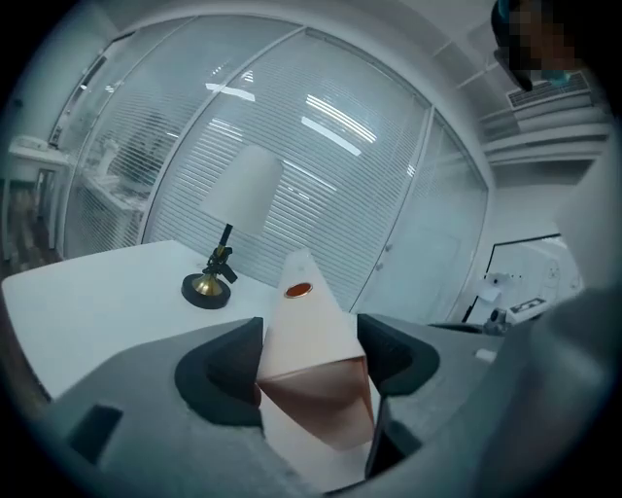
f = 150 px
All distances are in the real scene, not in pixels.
distance point (269, 186) to point (203, 301): 12.1 inches
more remote of point (310, 182) and point (269, 186): Point (310, 182)
distance from camera to point (355, 161): 23.6 inches
estimated depth of point (430, 287): 32.0 inches
point (224, 319) distance from lens: 11.5 inches
greater camera distance (point (203, 301), point (357, 252)): Point (357, 252)
